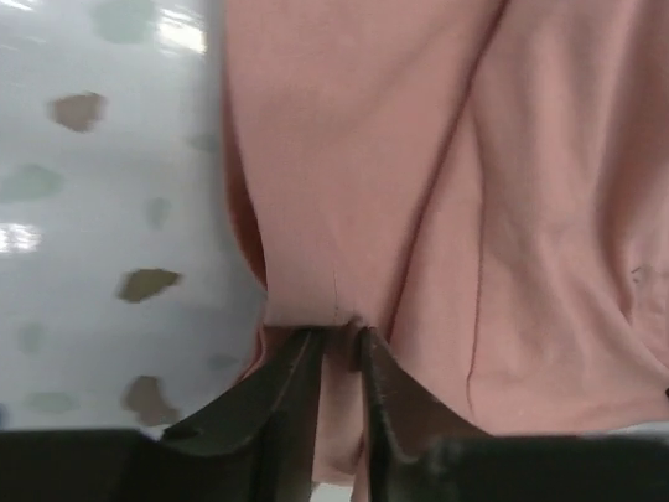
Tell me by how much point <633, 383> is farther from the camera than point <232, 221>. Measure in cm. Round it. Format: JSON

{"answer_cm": 8}

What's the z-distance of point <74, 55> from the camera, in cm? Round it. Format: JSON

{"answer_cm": 11}

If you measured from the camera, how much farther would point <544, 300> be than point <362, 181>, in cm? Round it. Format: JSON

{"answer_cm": 3}

